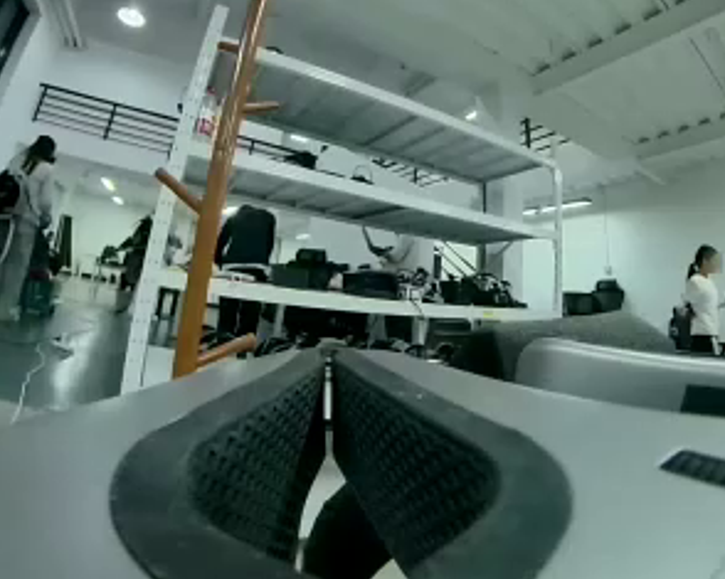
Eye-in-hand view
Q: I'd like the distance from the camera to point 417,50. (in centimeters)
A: 221.9
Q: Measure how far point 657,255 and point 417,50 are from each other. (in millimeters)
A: 4788
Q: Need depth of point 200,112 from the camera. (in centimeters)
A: 105.9
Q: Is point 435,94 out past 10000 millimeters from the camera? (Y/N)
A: N
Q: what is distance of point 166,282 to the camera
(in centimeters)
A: 105.5
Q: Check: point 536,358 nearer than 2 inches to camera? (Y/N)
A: N
